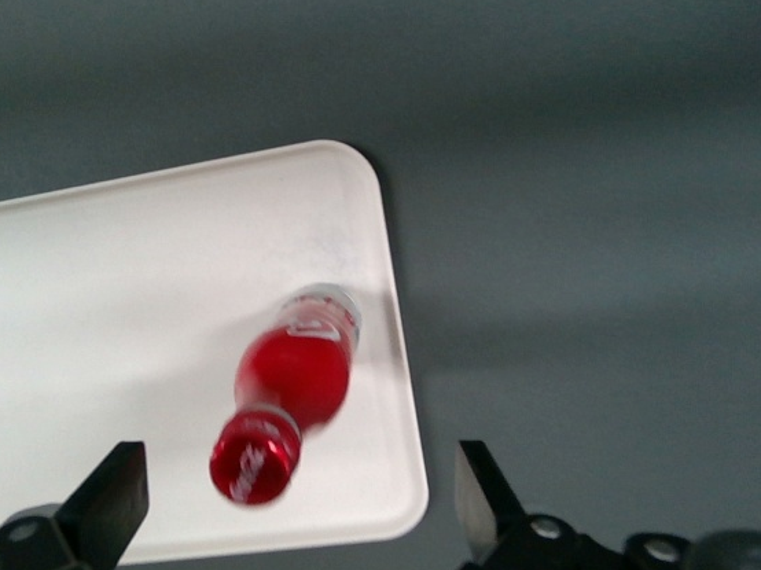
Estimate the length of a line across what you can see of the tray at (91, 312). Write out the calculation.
Actual size ~ 27.3 cm
Edge pixels: (111, 181), (172, 559)
Size in pixels = sqrt((172 - 111)**2 + (559 - 181)**2) = 383 px
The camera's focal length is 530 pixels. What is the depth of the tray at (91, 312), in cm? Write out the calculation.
Depth = focal length * actual size / size in pixels = 530 * 27.3 / 383 = 37.8 cm
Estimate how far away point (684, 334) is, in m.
0.329
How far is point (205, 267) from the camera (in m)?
0.347
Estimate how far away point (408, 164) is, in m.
0.327
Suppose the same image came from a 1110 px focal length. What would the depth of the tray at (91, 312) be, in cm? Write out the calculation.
Depth = focal length * actual size / size in pixels = 1110 * 27.3 / 383 = 79.1 cm
